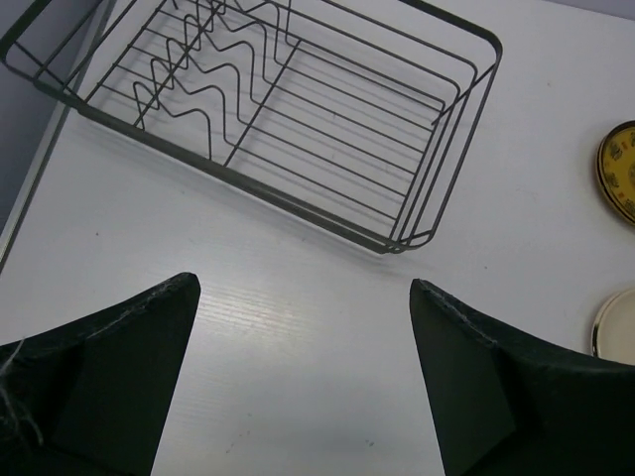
The distance between the lens and the yellow plate at pixel (620, 175) is 47.2 centimeters.
A string stretched from the yellow plate at pixel (620, 175) to the spot at pixel (263, 284) would measure 45.1 centimeters.
The distance from the camera to the beige plate at pixel (615, 322) comes out to 42.2 centimeters.
